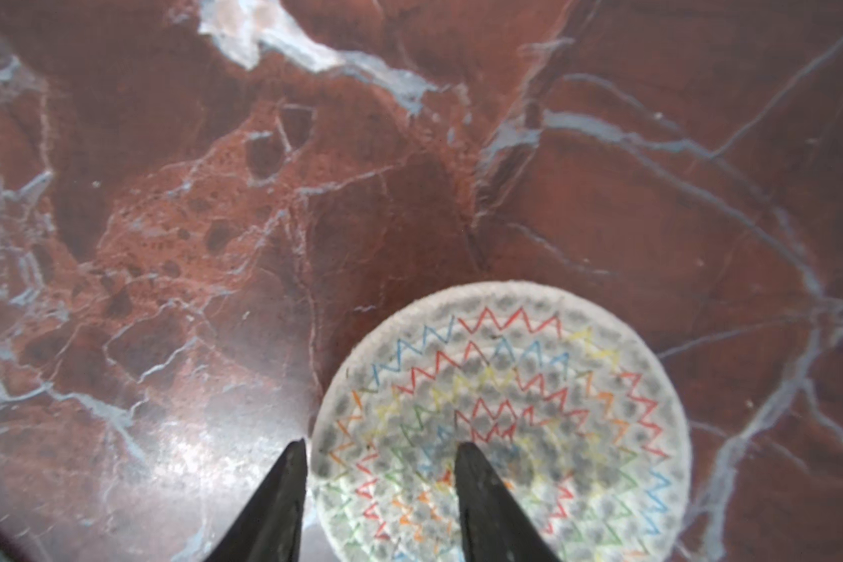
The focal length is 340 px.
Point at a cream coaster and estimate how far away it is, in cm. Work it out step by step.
Location: (531, 378)
Edges: (316, 421), (686, 421)
Apparent span = 686 - 316 = 370 px
Physical span: about 10.3 cm
Depth = focal length * physical span / apparent span = 340 * 10.3 / 370 = 9.5 cm
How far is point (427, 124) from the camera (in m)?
0.09
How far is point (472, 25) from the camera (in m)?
0.09
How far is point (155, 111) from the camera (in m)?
0.09
